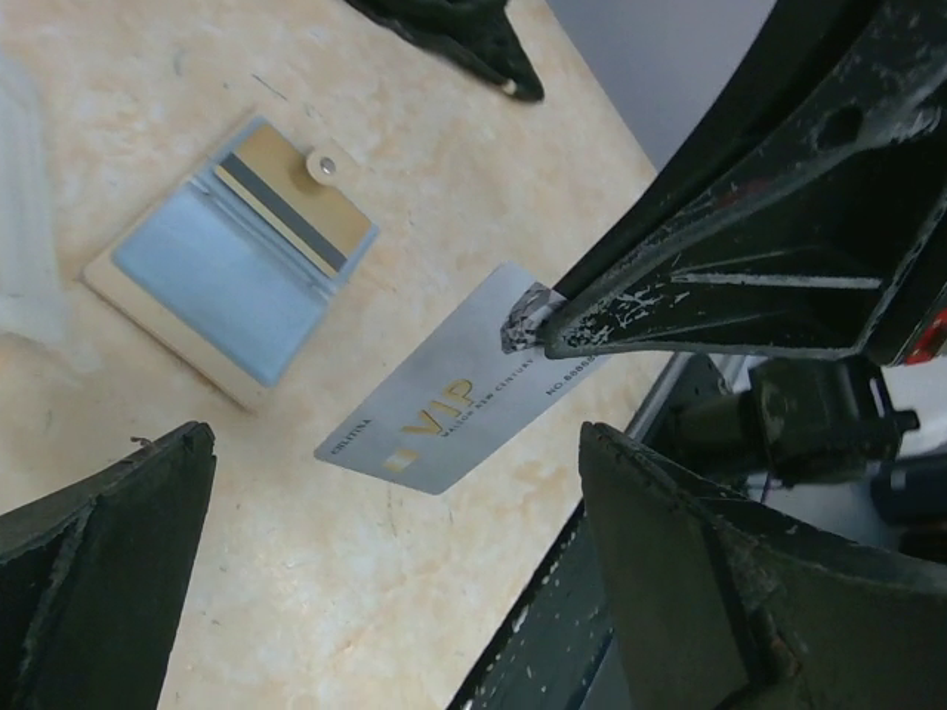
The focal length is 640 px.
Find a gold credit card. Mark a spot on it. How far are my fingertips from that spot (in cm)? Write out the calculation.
Where the fingertips would meet: at (393, 438), depth ≈ 14.9 cm
Gold credit card: at (302, 207), depth ≈ 36.0 cm
Ahead = object depth - fingertip depth = 36.0 - 14.9 = 21.1 cm
Right of the fingertips ≈ -5.2 cm
Down from the fingertips ≈ -10.2 cm
Straight-line distance = sqrt(ahead^2 + right^2 + down^2) = sqrt(21.1^2 + (-5.2)^2 + (-10.2)^2) = 24.0 cm
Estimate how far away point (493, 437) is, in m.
0.200
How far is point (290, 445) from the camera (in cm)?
32.1
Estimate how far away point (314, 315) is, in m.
0.343
